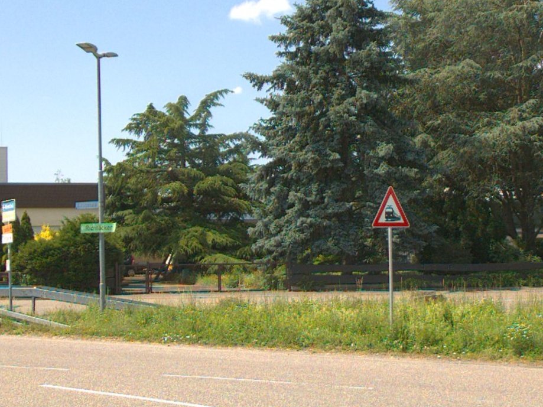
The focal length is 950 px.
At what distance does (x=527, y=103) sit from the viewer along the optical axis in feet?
131

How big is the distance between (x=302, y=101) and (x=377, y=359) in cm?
2113

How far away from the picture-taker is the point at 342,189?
36.0 metres

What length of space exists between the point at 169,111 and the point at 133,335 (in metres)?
43.0

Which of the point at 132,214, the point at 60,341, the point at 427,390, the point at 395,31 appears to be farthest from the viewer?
the point at 132,214

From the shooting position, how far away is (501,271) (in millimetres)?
37569

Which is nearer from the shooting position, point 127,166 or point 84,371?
point 84,371

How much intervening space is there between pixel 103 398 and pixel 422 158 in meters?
26.8

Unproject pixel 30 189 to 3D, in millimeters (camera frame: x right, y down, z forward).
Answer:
(-11067, -625, 44150)

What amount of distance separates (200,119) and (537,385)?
48.7 m

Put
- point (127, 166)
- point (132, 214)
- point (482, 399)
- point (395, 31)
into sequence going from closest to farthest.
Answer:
1. point (482, 399)
2. point (395, 31)
3. point (127, 166)
4. point (132, 214)

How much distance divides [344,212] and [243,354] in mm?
20433

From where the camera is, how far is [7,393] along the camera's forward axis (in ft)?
36.8

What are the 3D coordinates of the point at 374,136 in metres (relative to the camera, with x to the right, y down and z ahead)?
(3.88, -2.38, 35.72)

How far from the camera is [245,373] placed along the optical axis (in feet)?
44.3

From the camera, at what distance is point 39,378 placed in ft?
41.9

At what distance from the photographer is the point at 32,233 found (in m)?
36.0

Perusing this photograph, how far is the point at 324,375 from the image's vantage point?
13078 mm

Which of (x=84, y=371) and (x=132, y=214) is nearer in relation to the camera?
(x=84, y=371)

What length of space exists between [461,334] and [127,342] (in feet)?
21.4

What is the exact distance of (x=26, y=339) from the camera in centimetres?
1958

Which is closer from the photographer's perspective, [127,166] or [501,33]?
[501,33]

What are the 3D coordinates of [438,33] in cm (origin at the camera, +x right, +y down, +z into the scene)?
(777, -757, 4460)
